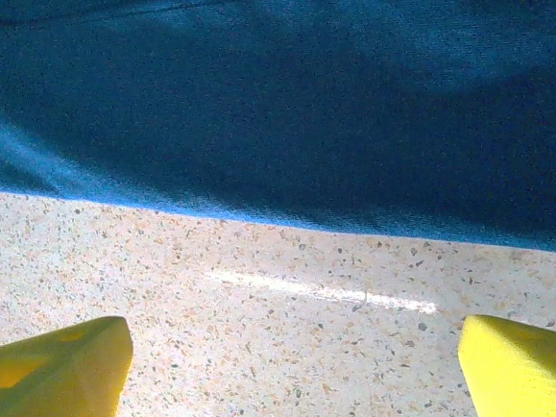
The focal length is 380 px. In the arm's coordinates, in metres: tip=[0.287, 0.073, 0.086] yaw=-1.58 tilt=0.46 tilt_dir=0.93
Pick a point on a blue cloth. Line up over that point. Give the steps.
Blue cloth: at (377, 97)
Spot straight below the gripper: (358, 243)
Error right in the picture ~ 0.006 m
Error up in the picture ~ 0.061 m
Picture right, in the arm's axes = (cos(yaw), sin(yaw)) = (cos(-1.58), sin(-1.58)) = (-0.009, -1.000)
Picture up, in the arm's axes = (-sin(yaw), cos(yaw)) = (1.000, -0.009)
Move = error right * picture right + error up * picture up = 0.006 * (-0.009, -1.000) + 0.061 * (1.000, -0.009) = (0.061, -0.007) m
New position = tip + move = (0.287, 0.073) + (0.061, -0.007) = (0.348, 0.066) m
Distance to move = sqrt(0.061**2 + (-0.007)**2) = 0.061 m
Already lined up (within 0.02 m)? 0.061 >= 0.02, so no
